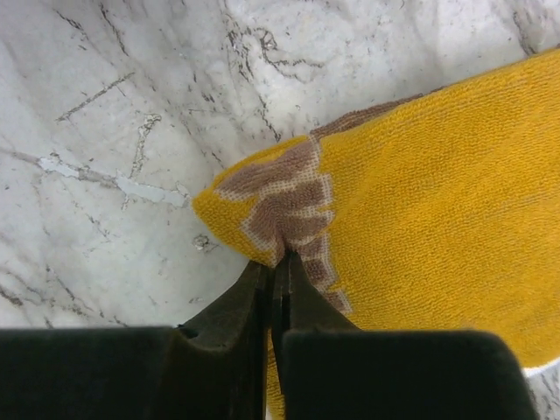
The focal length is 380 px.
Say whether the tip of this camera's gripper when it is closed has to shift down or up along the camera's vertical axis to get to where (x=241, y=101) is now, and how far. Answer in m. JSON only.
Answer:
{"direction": "up", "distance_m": 0.059}

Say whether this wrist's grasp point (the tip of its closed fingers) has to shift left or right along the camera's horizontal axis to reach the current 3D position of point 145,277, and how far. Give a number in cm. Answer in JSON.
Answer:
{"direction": "left", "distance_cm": 5.2}

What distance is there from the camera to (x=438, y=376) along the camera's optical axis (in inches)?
1.21

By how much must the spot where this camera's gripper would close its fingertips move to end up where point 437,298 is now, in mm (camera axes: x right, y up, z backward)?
(65, -17, -1)

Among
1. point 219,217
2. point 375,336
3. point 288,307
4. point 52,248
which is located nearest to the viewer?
point 375,336

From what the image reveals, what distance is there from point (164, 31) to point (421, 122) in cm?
9.5

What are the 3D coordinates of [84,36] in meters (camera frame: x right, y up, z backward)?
(-0.067, 0.060, -0.132)

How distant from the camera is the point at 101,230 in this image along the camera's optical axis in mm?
148

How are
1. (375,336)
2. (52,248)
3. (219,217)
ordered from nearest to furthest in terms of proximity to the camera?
(375,336) → (219,217) → (52,248)

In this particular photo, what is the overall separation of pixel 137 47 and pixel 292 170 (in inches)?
2.74

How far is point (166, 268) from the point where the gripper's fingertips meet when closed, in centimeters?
4.4

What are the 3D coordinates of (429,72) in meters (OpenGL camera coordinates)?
(0.057, 0.053, -0.143)

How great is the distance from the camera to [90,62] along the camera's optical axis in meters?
0.134

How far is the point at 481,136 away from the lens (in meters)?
0.132

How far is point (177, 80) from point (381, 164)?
0.259 ft

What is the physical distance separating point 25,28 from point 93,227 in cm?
7.1

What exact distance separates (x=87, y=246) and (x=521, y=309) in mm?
176

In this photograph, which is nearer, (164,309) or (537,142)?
(537,142)

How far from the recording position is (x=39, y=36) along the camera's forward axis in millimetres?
132

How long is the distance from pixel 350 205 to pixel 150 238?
7.8 cm

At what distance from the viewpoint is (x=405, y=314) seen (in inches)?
6.00

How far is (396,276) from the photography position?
14.8cm

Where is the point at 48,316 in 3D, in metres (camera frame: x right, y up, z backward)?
(-0.093, -0.043, -0.154)

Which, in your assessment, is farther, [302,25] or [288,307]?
[302,25]

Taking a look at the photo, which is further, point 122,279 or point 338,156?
point 122,279

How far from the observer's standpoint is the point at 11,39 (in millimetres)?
131

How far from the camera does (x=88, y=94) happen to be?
0.137 meters
